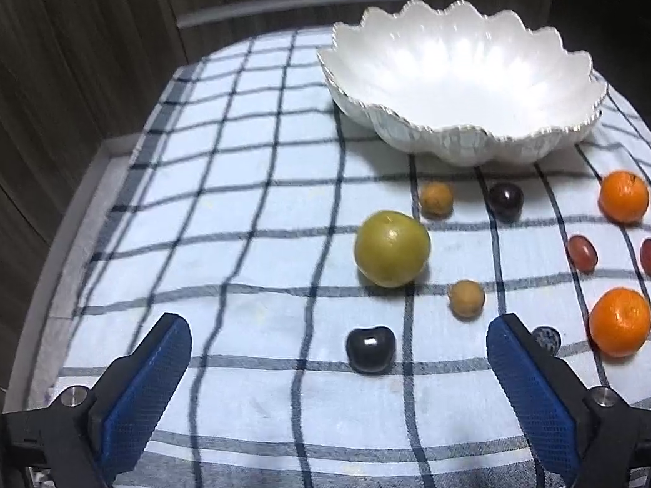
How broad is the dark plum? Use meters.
0.027 m
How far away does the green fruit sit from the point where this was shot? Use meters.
0.220 m
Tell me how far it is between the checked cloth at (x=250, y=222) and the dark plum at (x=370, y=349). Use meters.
0.143 m
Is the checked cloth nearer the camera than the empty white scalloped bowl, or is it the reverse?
the checked cloth
